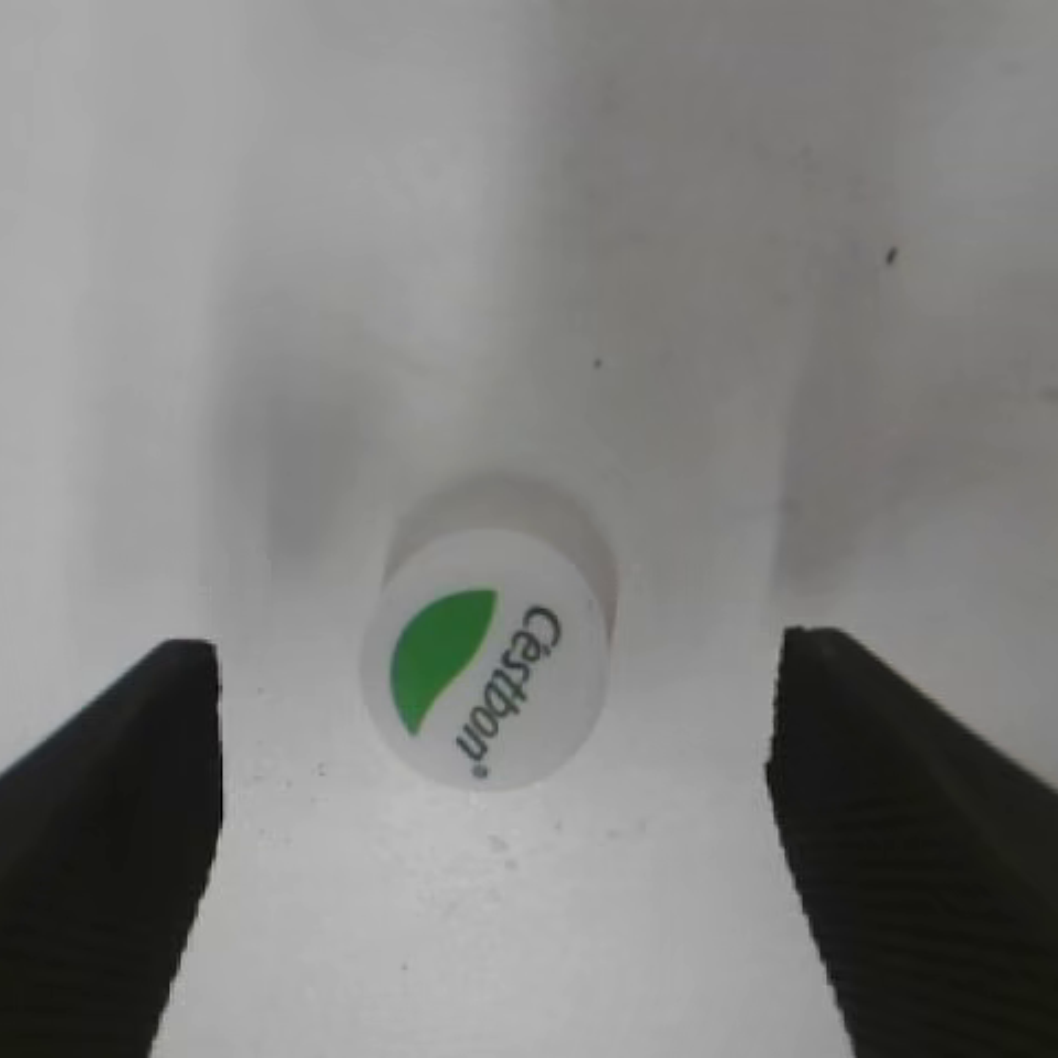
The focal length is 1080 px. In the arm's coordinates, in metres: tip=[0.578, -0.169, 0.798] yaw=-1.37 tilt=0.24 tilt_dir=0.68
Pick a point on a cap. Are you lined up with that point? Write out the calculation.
Cap: pixel (488, 657)
Going straight down, the gripper lands at: (508, 675)
Offset right in the image ≈ -0.003 m
Offset up in the image ≈ 0.003 m
Image right, in the arm's axes = (cos(yaw), sin(yaw)) = (cos(-1.37), sin(-1.37)) = (0.199, -0.980)
Image up, in the arm's axes = (-sin(yaw), cos(yaw)) = (0.980, 0.199)
Move = offset right · image right + offset up · image up = -0.003 · (0.199, -0.980) + 0.003 · (0.980, 0.199) = (0.002, 0.004) m
New position = tip + move = (0.578, -0.169) + (0.002, 0.004) = (0.580, -0.165) m
Distance to move = √(0.002² + 0.004²) = 0.004 m
Lined up (within 0.02 m)? 0.004 < 0.02, so yes
